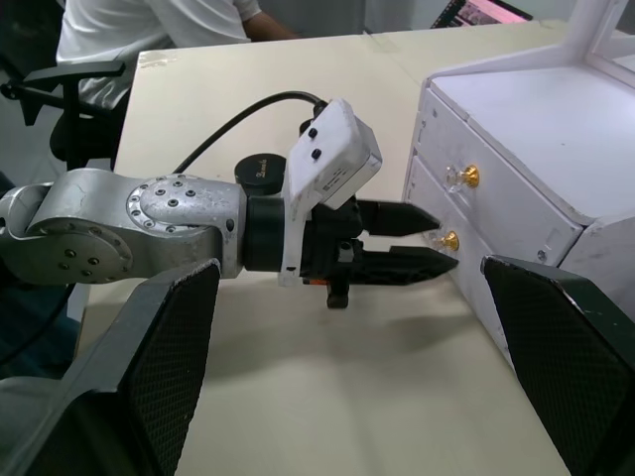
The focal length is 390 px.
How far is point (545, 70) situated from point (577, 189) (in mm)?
147

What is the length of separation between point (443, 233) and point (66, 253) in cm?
23.8

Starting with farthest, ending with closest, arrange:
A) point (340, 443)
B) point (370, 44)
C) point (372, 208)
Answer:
point (370, 44), point (372, 208), point (340, 443)

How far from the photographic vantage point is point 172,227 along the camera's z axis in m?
0.20

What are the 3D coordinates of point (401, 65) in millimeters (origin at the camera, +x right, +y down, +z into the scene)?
(123, -254, 586)

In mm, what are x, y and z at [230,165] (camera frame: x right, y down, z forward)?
(-90, -70, 393)

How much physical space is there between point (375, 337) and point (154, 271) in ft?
0.47

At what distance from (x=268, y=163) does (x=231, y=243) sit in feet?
0.51

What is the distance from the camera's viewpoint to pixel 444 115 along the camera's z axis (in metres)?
0.25

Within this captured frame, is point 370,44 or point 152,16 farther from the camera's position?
point 152,16

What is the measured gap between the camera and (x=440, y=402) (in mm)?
228

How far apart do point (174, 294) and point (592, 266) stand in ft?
0.62

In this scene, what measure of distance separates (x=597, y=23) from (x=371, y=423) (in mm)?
307

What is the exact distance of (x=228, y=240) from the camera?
0.699 ft

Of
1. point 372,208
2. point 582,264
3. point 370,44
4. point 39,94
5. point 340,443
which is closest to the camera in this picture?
point 582,264

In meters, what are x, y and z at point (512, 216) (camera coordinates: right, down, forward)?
(0.102, -0.009, 0.206)

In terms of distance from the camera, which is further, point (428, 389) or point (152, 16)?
point (152, 16)

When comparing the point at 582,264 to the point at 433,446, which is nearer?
the point at 582,264

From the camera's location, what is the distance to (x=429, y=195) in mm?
292

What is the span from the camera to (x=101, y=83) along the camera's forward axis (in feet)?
3.07

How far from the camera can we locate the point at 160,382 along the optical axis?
0.06 m

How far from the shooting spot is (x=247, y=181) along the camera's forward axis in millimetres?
336

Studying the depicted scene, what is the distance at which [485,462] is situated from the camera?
0.669 ft
